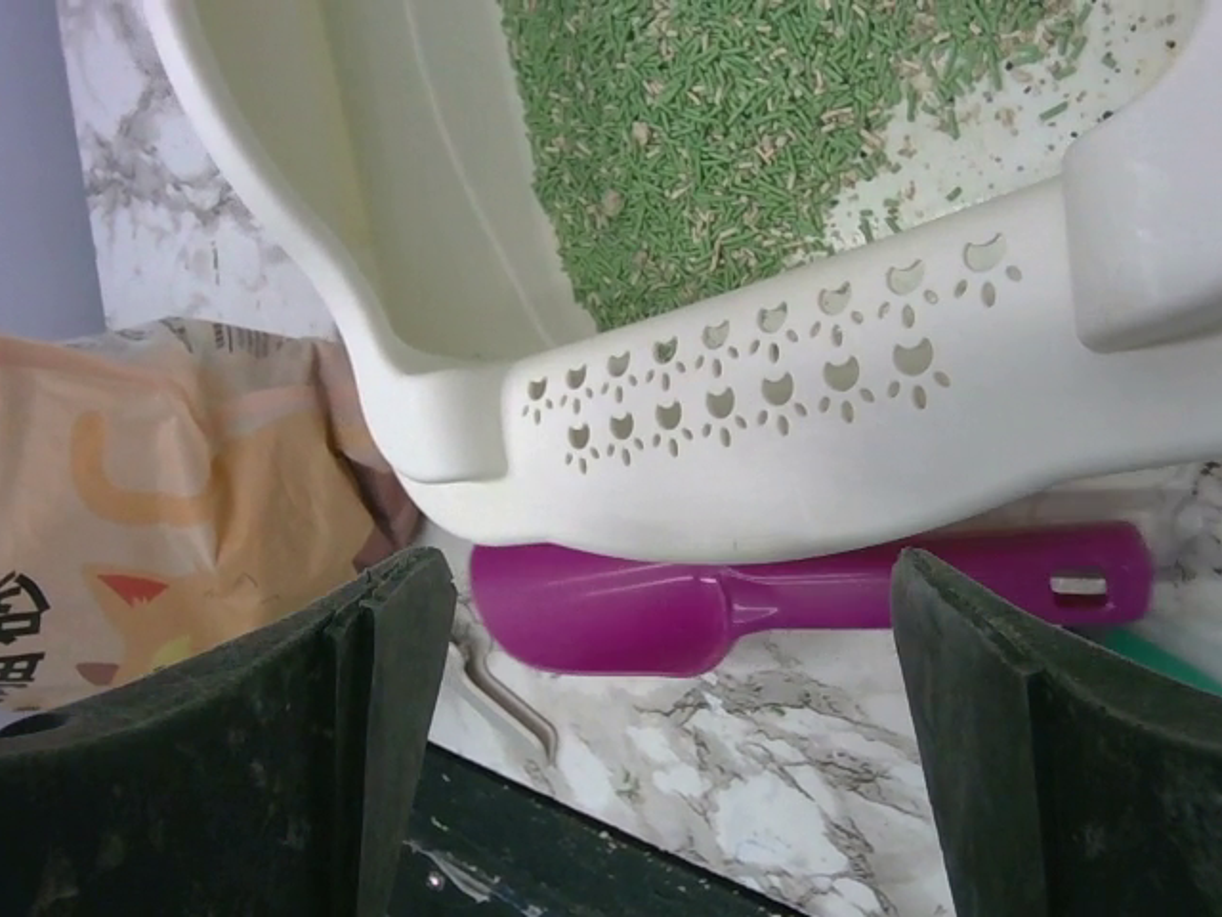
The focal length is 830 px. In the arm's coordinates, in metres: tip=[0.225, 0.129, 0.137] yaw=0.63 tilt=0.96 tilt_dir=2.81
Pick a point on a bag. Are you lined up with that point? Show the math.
Bag: pixel (144, 488)
Spot straight below the gripper: (795, 528)
Gap right in the image ≈ -0.275 m
Gap up in the image ≈ -0.012 m, ignoring height (the point only appears above the landing spot because of the viewpoint)
Image right, in the arm's axes = (cos(yaw), sin(yaw)) = (cos(0.63), sin(0.63)) = (0.808, 0.589)
Image up, in the arm's axes = (-sin(yaw), cos(yaw)) = (-0.589, 0.808)
Move = gap right * image right + gap up * image up = -0.275 * (0.808, 0.589) + (-0.012) * (-0.589, 0.808) = (-0.215, -0.172) m
Goal = tip + move = (0.225, 0.129) + (-0.215, -0.172) = (0.010, -0.043) m
Length of the move = sqrt((-0.215)^2 + (-0.172)^2) = 0.275 m
Lined up (within 0.02 m)? 0.275 >= 0.02, so no
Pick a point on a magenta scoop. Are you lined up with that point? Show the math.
Magenta scoop: pixel (589, 616)
Spot straight below the gripper: (795, 528)
Gap right in the image ≈ -0.097 m
Gap up in the image ≈ -0.047 m
Image right, in the arm's axes = (cos(yaw), sin(yaw)) = (cos(0.63), sin(0.63)) = (0.808, 0.589)
Image up, in the arm's axes = (-sin(yaw), cos(yaw)) = (-0.589, 0.808)
Move = gap right * image right + gap up * image up = -0.097 * (0.808, 0.589) + (-0.047) * (-0.589, 0.808) = (-0.051, -0.095) m
Goal = tip + move = (0.225, 0.129) + (-0.051, -0.095) = (0.174, 0.034) m
Length of the move = sqrt((-0.051)^2 + (-0.095)^2) = 0.108 m
Lined up (within 0.02 m)? 0.108 >= 0.02, so no
